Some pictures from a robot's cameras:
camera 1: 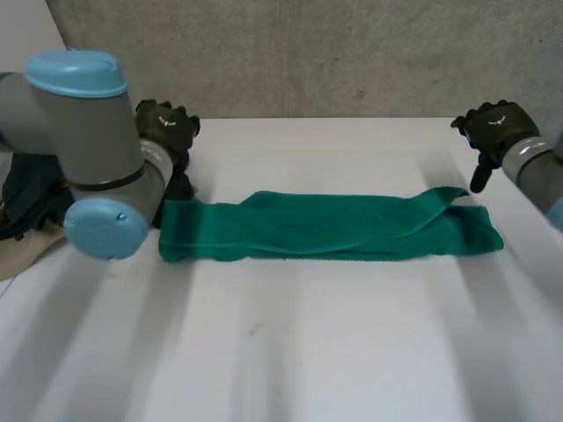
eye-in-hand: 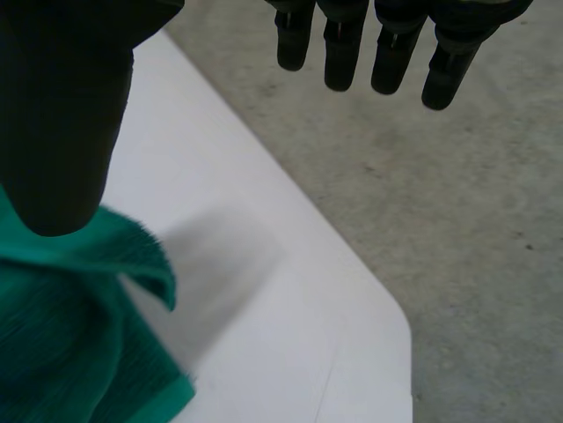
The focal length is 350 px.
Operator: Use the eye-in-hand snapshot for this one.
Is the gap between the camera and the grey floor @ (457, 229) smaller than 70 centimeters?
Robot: Yes.
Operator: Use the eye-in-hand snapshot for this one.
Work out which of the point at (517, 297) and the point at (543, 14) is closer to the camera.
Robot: The point at (543, 14).
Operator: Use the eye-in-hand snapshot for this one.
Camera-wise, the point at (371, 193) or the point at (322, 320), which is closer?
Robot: The point at (322, 320).
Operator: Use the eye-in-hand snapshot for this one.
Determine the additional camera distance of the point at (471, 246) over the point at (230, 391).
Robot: About 28.2 centimeters.
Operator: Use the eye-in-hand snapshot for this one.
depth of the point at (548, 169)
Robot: About 46.4 centimeters.
